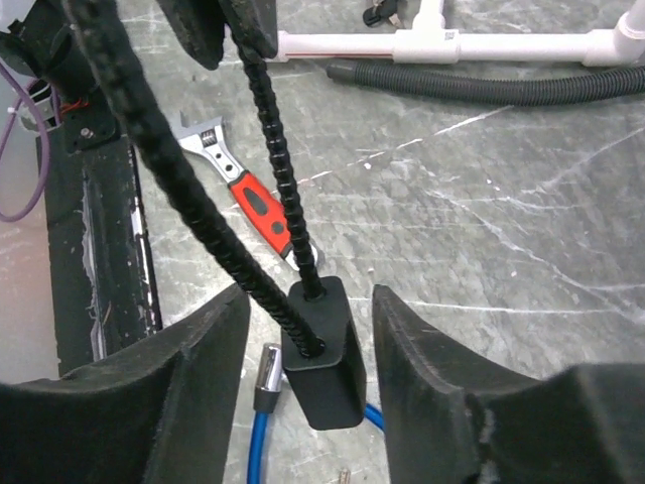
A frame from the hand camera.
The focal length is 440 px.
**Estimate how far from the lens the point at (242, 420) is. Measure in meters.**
0.413 m.

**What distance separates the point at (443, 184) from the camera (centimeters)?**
43.7 cm.

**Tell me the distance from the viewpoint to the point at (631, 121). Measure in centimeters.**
41.5 cm.

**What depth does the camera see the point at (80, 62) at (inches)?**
20.5 in.

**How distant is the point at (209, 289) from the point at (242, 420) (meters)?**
0.134 m.

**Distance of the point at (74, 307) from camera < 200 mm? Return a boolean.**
False

